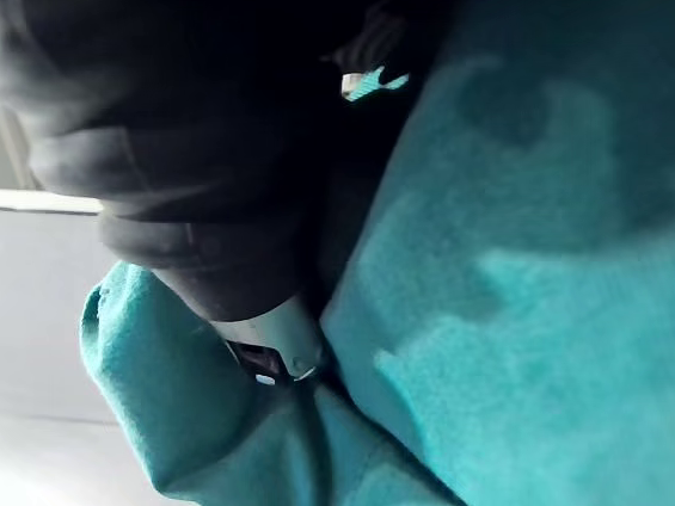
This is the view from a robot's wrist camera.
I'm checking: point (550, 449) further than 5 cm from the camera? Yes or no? Yes.
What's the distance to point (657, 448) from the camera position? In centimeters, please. 7 cm.
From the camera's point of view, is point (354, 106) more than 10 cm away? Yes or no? No.
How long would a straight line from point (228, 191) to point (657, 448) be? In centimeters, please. 9 cm.
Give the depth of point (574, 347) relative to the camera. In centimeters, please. 8 cm.
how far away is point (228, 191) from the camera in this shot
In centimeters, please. 6 cm.
